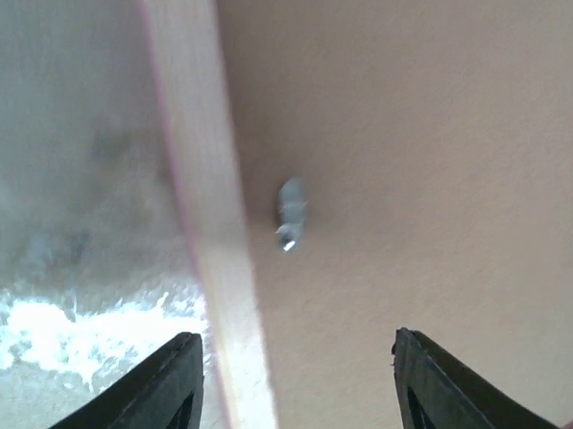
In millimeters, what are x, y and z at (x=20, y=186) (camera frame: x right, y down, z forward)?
(-69, -7, 97)

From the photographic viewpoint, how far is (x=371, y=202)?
0.135m

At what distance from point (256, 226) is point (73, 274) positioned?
55mm

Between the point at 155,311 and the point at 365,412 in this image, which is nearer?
the point at 155,311

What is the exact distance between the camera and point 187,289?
121 mm

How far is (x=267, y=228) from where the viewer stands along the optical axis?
125 mm

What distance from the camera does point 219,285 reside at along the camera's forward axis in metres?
0.124

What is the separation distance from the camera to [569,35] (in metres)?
0.151

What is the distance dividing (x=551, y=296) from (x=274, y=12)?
19.4 cm

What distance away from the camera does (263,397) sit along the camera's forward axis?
0.141 m

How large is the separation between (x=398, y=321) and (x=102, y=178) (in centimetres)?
12.3

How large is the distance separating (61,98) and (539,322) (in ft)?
0.767

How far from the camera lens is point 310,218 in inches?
5.07

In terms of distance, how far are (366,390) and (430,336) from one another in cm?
3.7

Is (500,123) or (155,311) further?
(500,123)

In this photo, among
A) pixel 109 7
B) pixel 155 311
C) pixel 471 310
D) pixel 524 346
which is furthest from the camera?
pixel 524 346

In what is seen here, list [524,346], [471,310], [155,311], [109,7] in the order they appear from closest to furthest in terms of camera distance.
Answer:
1. [109,7]
2. [155,311]
3. [471,310]
4. [524,346]

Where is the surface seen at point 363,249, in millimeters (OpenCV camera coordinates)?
(28, 13, 138)

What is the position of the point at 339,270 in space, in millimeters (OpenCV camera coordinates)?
(19, 20, 137)

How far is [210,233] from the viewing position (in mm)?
120

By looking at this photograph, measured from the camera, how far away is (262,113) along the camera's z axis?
0.117 m

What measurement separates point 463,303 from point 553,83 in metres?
0.101
